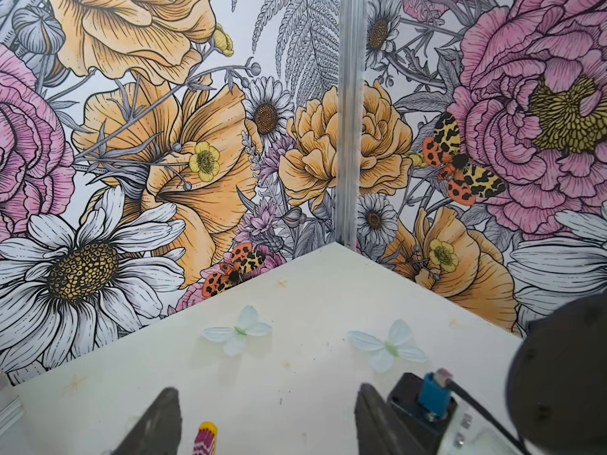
Prompt: How far does the camera sit from point column 52, row 445 (cm)? Just the number.
Response: 36.4

Prompt: How much more depth does point column 332, row 33 have than point column 205, row 450 (cm)? Just the number.
Response: 45.2

Prompt: I'd like to know the distance between point column 205, row 450 and point column 52, row 445. (Unit: cm) Just the number.
Response: 32.1

Prompt: Estimate depth: point column 75, row 146. (Unit: cm) Just the number.
Response: 41.5

Prompt: camera to point column 495, row 27 distance pls
(Unit: cm) Just the number.
Response: 49.3

Prompt: Any idea how far point column 75, row 146 is from point column 332, row 33 (cm)? Just the number.
Response: 51.1

Prompt: the depth at point column 407, row 110 (cm)? Just the number.
Response: 63.5

